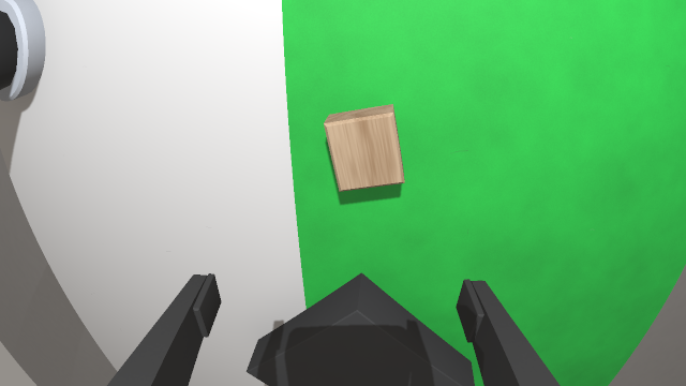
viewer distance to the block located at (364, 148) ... 181 mm
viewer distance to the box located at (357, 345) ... 228 mm
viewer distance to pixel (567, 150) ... 187 mm
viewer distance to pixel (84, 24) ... 183 mm
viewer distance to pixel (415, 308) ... 256 mm
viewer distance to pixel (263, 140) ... 210 mm
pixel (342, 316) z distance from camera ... 219 mm
